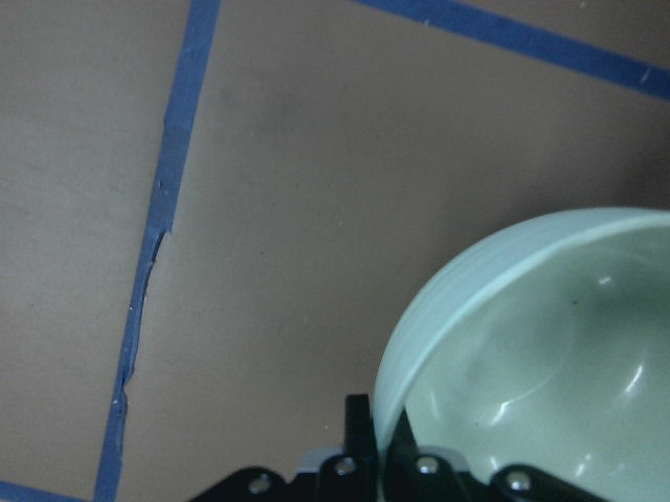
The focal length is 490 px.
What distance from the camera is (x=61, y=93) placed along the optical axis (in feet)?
0.584

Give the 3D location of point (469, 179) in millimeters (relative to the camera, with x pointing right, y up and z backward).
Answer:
(50, 27, -185)

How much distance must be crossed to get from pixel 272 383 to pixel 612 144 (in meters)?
0.165

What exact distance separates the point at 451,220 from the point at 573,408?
8.1cm

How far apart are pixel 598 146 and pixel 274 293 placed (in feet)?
0.448

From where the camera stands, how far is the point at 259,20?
6.78 inches

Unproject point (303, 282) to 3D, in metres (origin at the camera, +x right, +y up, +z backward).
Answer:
(-0.014, -0.013, -0.196)

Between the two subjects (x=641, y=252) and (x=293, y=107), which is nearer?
(x=641, y=252)

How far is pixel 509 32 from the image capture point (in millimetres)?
173

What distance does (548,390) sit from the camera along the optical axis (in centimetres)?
17.8

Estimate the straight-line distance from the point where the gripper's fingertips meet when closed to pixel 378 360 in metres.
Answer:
0.046

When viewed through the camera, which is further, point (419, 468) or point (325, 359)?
point (325, 359)

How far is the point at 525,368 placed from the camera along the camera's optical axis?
17.7 centimetres

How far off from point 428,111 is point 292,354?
0.364 ft

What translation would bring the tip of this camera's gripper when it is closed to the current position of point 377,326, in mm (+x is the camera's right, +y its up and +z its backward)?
(5, 26, -40)

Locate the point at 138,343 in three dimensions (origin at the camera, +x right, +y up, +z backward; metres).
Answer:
(-0.083, -0.039, -0.203)

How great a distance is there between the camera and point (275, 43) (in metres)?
0.174

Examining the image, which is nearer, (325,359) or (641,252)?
(641,252)

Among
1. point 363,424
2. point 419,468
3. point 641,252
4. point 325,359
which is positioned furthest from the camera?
point 325,359

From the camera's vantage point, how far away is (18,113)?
180 millimetres

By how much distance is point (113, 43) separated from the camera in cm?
17.4

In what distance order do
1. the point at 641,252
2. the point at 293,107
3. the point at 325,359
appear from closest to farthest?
the point at 641,252, the point at 293,107, the point at 325,359

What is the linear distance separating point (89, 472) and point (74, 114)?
156mm

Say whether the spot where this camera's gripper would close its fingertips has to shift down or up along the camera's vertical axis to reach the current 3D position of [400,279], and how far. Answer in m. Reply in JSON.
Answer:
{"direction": "up", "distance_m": 0.046}

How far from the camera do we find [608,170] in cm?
18.5

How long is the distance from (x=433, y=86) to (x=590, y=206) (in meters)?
0.077

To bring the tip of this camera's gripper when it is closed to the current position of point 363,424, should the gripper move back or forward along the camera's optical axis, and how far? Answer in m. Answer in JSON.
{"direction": "back", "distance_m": 0.023}
